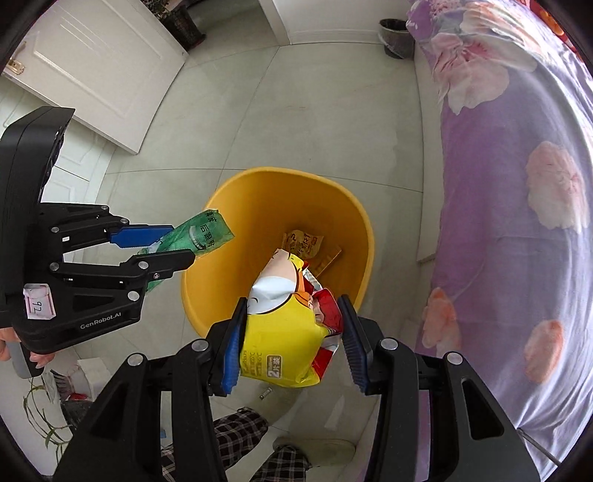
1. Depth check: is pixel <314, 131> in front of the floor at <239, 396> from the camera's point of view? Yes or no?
No.
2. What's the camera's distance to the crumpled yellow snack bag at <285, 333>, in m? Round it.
0.09 metres.
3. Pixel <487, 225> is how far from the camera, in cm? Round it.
13 centimetres.
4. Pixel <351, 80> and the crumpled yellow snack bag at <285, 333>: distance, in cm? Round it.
93 centimetres.
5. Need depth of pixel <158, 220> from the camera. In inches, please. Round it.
32 inches.
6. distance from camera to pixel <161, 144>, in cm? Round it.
91 centimetres.
